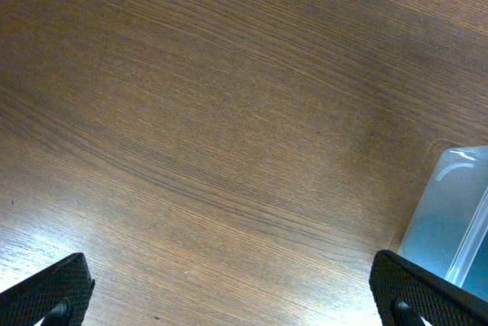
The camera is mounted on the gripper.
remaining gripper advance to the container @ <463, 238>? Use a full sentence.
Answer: To be level with the container @ <463, 238>, the gripper must still advance 3.6 inches.
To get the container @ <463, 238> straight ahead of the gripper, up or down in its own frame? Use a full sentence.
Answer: To aim directly at the container @ <463, 238>, the end effector must shift, in its own frame, down.
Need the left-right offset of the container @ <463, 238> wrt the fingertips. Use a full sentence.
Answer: Compared with the fingertips, the container @ <463, 238> sits off to the side by 6.5 inches to the right.
